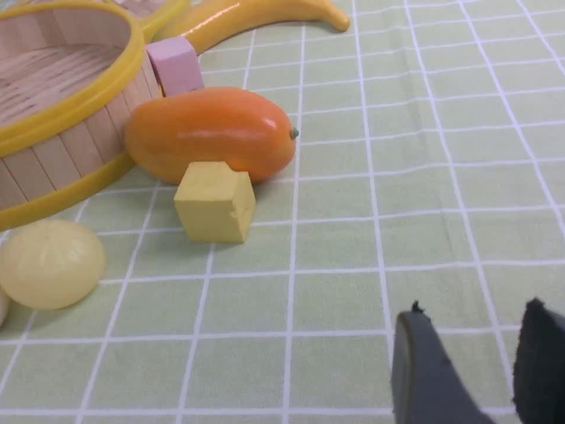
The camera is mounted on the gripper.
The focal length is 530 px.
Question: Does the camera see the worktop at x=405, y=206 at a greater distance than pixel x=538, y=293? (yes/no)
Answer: Yes.

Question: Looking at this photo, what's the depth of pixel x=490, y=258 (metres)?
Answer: 0.271

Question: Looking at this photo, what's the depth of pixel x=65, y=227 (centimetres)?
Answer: 30.1

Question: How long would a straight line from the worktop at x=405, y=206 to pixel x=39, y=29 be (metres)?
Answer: 0.366

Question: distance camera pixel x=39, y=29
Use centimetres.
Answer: 47.2

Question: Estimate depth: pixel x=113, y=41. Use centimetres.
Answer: 45.6

